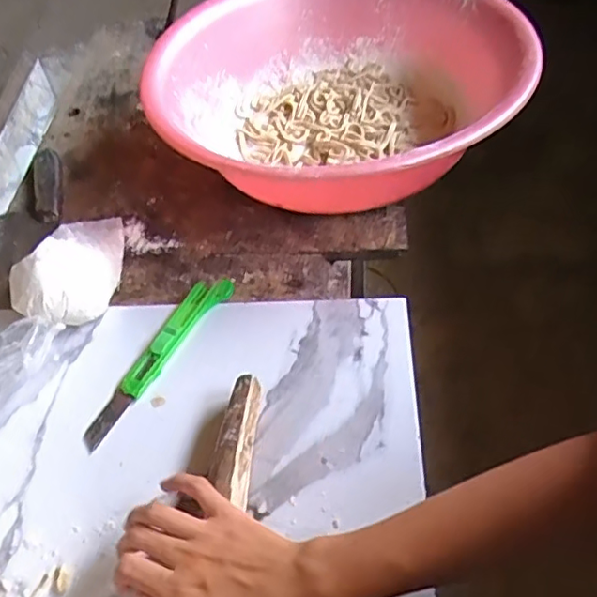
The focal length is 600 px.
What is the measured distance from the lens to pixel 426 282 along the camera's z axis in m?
1.73

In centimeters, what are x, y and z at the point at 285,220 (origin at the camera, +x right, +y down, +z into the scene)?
(-1.4, -8.5, 64.5)

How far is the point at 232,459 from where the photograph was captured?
1.457ft

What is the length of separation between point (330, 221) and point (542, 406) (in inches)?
53.02

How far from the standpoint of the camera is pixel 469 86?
0.78 metres

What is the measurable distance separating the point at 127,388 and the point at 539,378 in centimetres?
144.6

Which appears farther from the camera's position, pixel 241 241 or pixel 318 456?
pixel 241 241

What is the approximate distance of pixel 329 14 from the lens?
0.79 metres

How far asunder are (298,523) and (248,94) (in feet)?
1.80

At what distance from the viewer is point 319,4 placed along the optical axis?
2.532 ft

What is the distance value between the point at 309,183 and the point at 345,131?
0.670ft

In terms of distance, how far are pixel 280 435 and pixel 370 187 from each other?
242 millimetres

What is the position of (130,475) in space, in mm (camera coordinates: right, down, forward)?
(-135, 142, 483)

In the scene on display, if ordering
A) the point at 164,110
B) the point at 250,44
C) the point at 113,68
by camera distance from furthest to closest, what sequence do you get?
the point at 113,68
the point at 250,44
the point at 164,110

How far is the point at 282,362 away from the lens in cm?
53.1

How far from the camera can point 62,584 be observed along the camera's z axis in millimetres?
432

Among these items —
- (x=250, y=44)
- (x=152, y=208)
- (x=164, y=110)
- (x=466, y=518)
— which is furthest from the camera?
(x=250, y=44)

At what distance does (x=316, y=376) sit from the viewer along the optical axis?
521 mm

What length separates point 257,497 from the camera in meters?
0.46

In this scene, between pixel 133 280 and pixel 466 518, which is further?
pixel 133 280

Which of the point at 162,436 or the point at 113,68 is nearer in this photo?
the point at 162,436

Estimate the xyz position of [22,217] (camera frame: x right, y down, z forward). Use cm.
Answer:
(-31.7, -9.3, 67.6)

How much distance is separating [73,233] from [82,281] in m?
0.07
